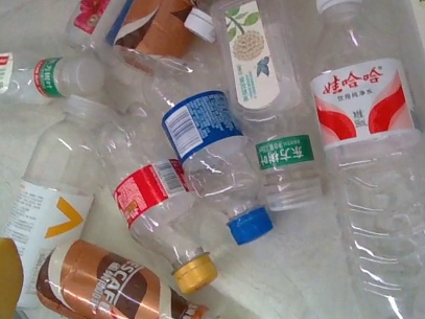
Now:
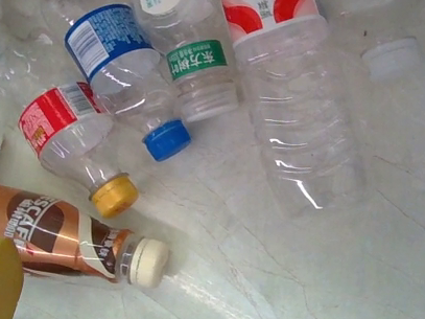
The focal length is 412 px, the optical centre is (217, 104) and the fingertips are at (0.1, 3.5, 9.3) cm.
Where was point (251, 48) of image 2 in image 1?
[342, 154]
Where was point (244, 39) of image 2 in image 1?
[337, 144]
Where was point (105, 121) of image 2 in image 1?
[192, 197]
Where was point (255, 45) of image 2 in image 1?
[347, 152]
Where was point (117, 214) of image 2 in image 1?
[196, 291]
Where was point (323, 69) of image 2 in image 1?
[415, 183]
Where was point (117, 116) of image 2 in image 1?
[205, 197]
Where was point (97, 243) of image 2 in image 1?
[176, 317]
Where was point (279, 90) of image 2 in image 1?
[368, 199]
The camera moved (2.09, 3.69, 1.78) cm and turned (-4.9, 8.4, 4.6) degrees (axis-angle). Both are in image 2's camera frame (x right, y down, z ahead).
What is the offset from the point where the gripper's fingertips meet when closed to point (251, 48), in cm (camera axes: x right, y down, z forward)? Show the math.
In image 1: (342, 154)
Lens distortion: small
Corrected for the turn = (342, 154) rotated by (4.9, -8.4, -4.6) degrees = (280, 110)
Shift in y = 110 - 48 = 62 px
Pixels from centre = 110 - 104 = 6 px
Depth = (focal length * move down - pixels from centre * move ahead) / shift = (412 * 3.69 - 6 * 1.78) / 62 = (1520.28 - 10.68) / 62 = 1509.6 / 62 = 24.3 cm
Right of the camera = (x - centre x) * depth / focal length = (251 - 217) * 24.3 / 412 = 2.0 cm
Down from the camera = (y - centre y) * depth / focal length = (48 - 104) * 24.3 / 412 = -3.3 cm
Offset = (right, down, depth) - fingertips = (2.0, -3.3, 24.3) - (0.1, 3.5, 9.3) = (1.9, -6.8, 15.0) cm
Is that point where the fingertips would close? no
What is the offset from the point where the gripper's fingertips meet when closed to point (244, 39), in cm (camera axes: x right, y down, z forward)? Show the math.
In image 1: (337, 144)
Lens distortion: small
Corrected for the turn = (337, 144) rotated by (4.9, -8.4, -4.6) degrees = (275, 101)
Shift in y = 101 - 39 = 62 px
Pixels from centre = 101 - 104 = -3 px
Depth = (focal length * move down - pixels from centre * move ahead) / shift = (412 * 3.69 - (-3) * 1.78) / 62 = (1520.28 - (-5.34)) / 62 = 1525.62 / 62 = 24.6 cm
Right of the camera = (x - centre x) * depth / focal length = (244 - 217) * 24.6 / 412 = 1.6 cm
Down from the camera = (y - centre y) * depth / focal length = (39 - 104) * 24.6 / 412 = -3.9 cm
Offset = (right, down, depth) - fingertips = (1.6, -3.9, 24.6) - (0.1, 3.5, 9.3) = (1.5, -7.4, 15.3) cm
Is that point where the fingertips would close? no
